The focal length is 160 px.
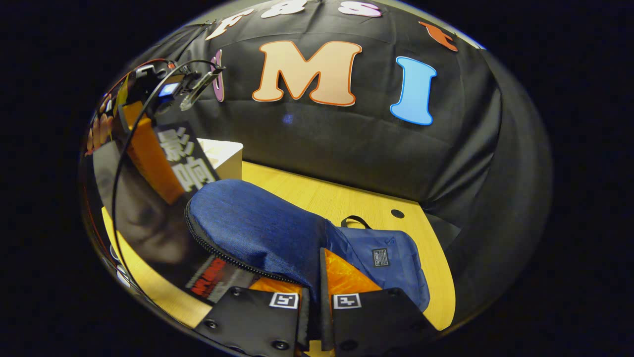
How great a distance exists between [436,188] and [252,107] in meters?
0.82

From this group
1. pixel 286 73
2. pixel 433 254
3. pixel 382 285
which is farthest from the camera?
pixel 286 73

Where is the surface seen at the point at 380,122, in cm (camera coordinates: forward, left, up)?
(45.5, -20.1, 22.2)

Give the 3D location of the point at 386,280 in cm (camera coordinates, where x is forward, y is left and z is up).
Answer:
(21.8, -12.4, -20.0)

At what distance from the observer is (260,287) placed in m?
0.07

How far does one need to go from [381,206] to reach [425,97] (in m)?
0.47

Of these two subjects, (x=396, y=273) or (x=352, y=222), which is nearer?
(x=396, y=273)

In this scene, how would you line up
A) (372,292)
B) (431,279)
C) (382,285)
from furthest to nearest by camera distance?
1. (431,279)
2. (382,285)
3. (372,292)

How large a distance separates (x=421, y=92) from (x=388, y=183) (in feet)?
1.33

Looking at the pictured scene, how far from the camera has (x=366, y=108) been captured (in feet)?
1.45

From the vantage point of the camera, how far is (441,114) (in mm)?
375

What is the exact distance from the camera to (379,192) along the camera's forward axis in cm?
59.7

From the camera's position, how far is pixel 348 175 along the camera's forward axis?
1.945 ft

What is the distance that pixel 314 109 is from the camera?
48.2cm

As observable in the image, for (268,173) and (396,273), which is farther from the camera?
(268,173)

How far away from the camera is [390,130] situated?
0.46 m

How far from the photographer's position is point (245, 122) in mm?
568

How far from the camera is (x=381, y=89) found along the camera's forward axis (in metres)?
0.39

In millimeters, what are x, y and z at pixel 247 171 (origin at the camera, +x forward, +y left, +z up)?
(613, 291, 53)

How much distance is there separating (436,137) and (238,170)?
24.99 inches

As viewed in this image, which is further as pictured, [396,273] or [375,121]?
[375,121]

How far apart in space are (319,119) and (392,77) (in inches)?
11.95
